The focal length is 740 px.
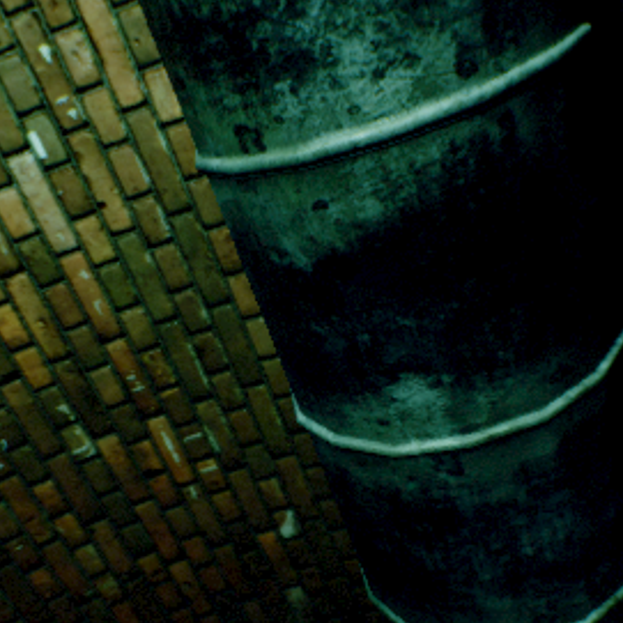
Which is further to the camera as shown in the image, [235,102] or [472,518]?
[472,518]

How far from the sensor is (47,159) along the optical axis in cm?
218

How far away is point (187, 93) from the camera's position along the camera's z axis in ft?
3.65

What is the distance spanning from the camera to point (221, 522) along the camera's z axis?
2.73m

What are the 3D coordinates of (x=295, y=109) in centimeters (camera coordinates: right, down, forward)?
(-2, -25, 99)

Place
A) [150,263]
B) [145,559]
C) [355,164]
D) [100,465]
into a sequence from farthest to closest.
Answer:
[145,559] > [100,465] > [150,263] > [355,164]

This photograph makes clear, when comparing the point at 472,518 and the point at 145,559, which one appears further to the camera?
the point at 145,559

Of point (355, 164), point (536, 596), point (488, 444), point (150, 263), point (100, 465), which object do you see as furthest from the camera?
point (100, 465)

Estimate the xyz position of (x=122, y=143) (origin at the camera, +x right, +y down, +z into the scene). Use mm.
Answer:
(-544, -462, 2175)

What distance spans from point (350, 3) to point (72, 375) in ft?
5.98

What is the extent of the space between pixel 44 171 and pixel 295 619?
200cm

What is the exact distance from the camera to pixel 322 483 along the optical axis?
8.73 feet

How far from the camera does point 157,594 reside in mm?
2798

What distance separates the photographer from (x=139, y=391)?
8.16 ft

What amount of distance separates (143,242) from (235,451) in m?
0.82

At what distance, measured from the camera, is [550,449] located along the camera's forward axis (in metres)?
1.20

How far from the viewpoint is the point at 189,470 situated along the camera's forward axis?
2627 mm

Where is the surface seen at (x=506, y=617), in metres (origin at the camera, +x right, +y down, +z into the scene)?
(0.37, 0.58, 1.34)

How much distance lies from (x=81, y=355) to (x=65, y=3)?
40.3 inches

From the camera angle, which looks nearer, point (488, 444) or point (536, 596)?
point (488, 444)

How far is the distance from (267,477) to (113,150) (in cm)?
124

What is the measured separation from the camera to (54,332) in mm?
2368

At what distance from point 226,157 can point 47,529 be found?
6.48 feet
